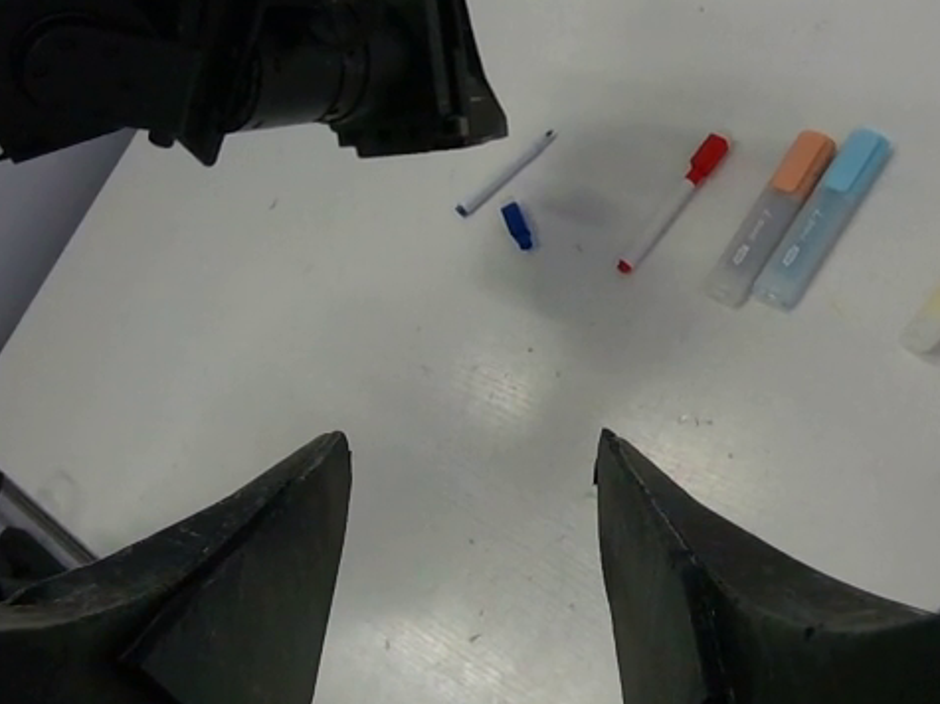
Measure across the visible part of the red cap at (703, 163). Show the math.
True size ≈ 3.3 cm
Endpoints: (689, 181), (723, 139)
Apparent size = √((723 − 689)² + (181 − 139)²) = 54 px
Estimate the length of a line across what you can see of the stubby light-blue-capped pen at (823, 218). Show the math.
True size ≈ 11.6 cm
Endpoints: (770, 302), (878, 134)
Apparent size = √((878 − 770)² + (302 − 134)²) = 200 px
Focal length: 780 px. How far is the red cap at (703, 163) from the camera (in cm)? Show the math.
Depth = focal length × true size / apparent size = 780 × 3.3 / 54 = 47.7 cm
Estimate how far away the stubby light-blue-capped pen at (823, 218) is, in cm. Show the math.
Depth = focal length × true size / apparent size = 780 × 11.6 / 200 = 45.2 cm
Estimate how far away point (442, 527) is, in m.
0.490
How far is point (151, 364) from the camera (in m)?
0.643
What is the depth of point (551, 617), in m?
0.444
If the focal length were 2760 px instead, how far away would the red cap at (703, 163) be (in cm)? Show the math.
Depth = focal length × true size / apparent size = 2760 × 3.3 / 54 = 168.7 cm
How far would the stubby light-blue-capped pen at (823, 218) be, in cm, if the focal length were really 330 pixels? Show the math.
Depth = focal length × true size / apparent size = 330 × 11.6 / 200 = 19.1 cm
